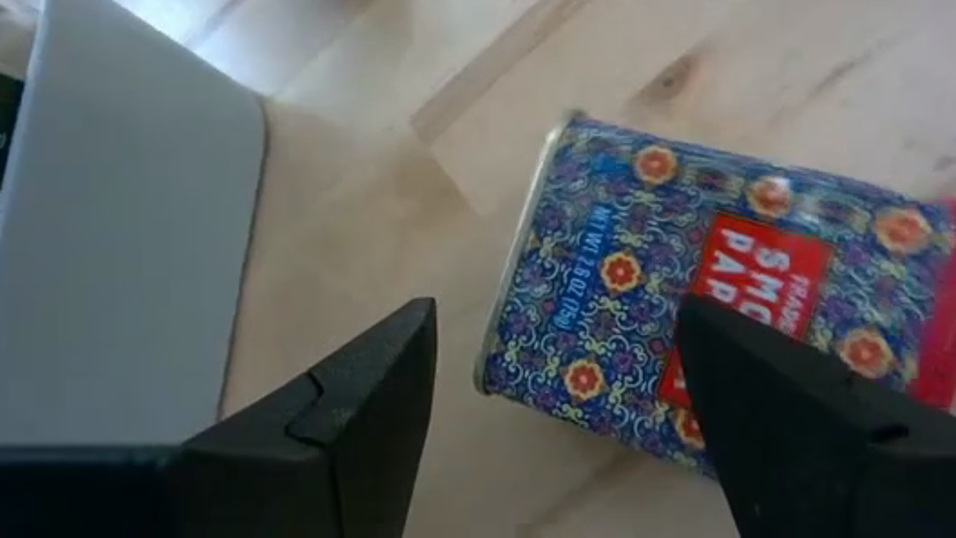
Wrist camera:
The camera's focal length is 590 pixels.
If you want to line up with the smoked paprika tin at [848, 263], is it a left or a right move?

Right

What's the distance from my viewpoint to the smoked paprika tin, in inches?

4.1 in

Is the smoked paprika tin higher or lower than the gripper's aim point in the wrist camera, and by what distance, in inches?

Up by 0.5 in

